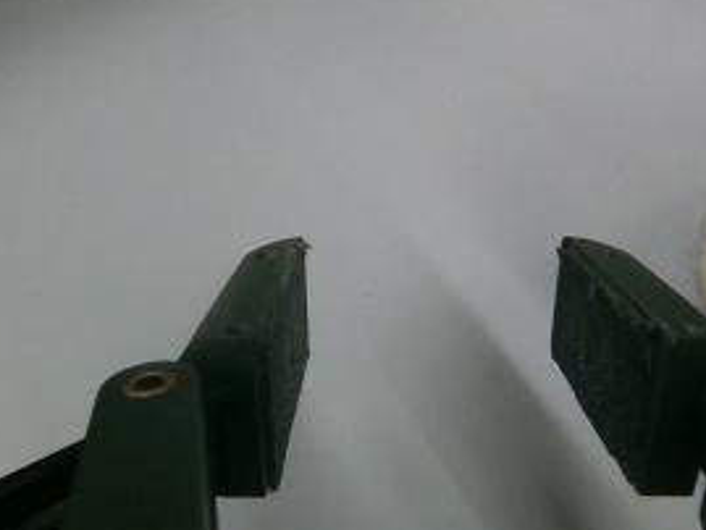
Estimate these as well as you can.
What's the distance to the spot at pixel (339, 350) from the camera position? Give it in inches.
roughly 5.7 in
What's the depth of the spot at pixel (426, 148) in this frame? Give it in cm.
roughly 17.3 cm
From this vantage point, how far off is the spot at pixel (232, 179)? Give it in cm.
roughly 18.4 cm
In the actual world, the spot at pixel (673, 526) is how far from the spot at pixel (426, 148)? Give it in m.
roughly 0.116 m
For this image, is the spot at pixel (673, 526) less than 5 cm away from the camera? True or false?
false
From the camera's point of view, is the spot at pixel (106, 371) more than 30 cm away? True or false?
false
